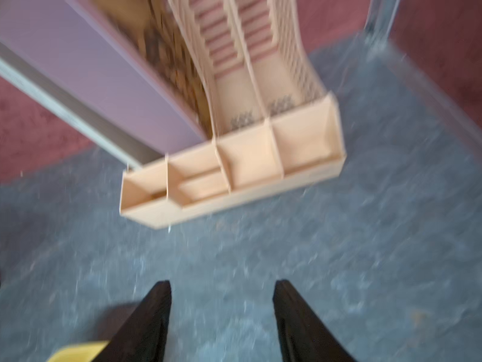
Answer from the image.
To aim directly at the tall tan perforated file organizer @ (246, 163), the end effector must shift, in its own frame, down.
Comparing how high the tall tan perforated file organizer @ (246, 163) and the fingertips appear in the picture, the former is higher.
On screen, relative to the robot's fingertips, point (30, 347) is lower.
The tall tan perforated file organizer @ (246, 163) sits 25.2 centimetres from the gripper's fingertips.
